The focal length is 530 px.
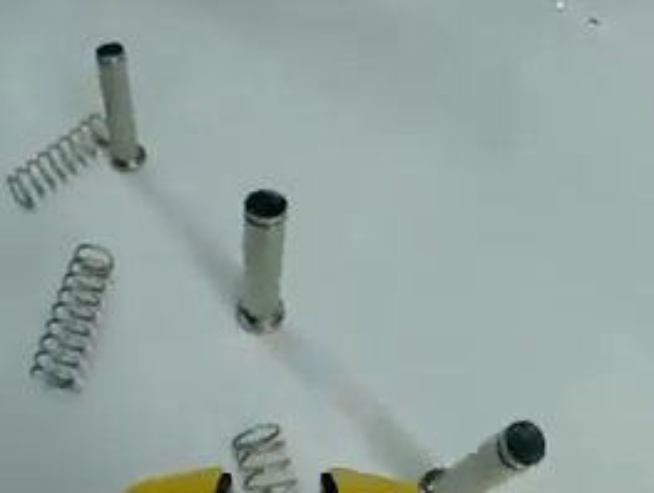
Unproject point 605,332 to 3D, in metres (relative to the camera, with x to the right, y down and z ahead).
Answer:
(0.120, 0.036, 0.201)

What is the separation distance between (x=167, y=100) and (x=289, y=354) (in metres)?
0.150

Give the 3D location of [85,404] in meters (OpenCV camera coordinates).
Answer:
(-0.077, 0.052, 0.153)

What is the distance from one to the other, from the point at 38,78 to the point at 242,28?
127 millimetres

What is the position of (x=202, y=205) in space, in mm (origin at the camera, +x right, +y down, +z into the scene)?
(-51, -17, 211)

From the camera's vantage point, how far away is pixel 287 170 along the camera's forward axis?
0.231 m

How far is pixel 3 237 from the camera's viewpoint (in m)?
0.187

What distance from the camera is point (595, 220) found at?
0.241m

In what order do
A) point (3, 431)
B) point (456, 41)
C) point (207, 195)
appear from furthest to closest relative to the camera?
point (456, 41) > point (207, 195) > point (3, 431)

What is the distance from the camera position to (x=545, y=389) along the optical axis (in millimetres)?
181

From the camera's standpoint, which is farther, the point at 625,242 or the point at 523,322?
the point at 625,242

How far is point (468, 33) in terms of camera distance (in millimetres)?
341

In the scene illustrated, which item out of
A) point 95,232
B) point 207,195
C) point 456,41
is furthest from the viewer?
point 456,41

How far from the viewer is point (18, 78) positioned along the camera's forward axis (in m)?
0.252

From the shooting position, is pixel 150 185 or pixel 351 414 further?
pixel 150 185

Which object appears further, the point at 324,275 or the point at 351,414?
the point at 324,275

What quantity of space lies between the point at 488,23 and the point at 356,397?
1.005 ft

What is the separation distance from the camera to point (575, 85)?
32.1 cm

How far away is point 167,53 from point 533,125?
21.3 centimetres

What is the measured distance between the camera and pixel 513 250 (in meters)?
0.221

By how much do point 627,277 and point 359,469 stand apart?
15.7cm

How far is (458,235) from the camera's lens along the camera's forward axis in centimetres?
22.1

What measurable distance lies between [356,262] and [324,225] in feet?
0.071
